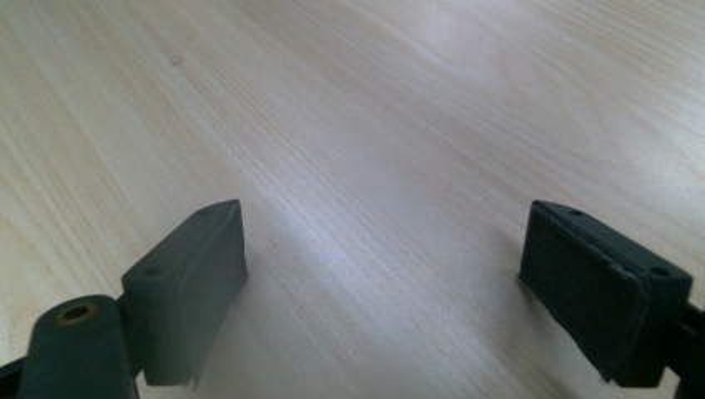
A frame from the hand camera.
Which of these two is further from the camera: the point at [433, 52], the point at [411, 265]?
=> point at [433, 52]
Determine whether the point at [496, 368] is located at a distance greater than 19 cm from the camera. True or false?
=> False.
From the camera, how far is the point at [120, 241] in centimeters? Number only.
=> 10.8
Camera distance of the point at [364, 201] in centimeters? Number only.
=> 11.4
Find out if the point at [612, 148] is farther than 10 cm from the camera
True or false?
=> True.
